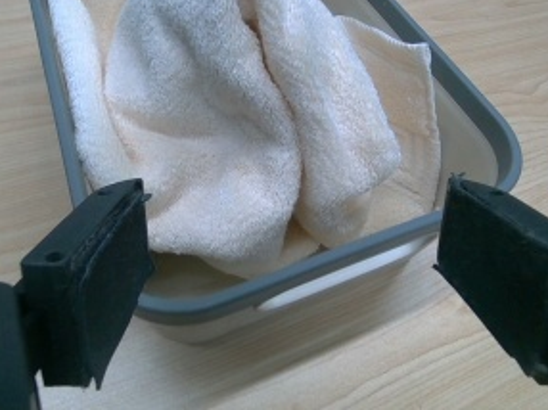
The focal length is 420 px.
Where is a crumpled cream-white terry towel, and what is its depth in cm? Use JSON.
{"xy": [228, 94], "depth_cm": 16.8}
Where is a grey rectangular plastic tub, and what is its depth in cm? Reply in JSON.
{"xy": [472, 113], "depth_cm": 20.7}
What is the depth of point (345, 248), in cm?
15.1
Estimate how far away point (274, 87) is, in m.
0.164
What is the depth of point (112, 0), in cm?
26.5
